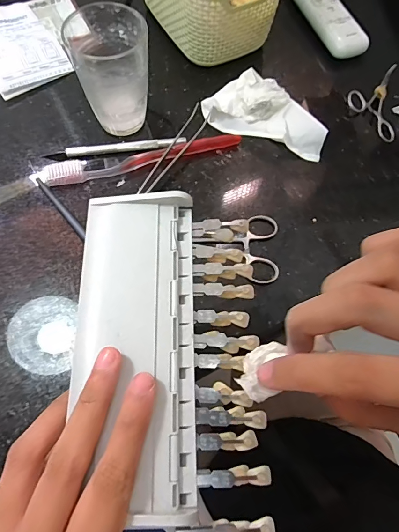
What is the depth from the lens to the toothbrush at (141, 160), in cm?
35.3
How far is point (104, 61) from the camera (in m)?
0.305
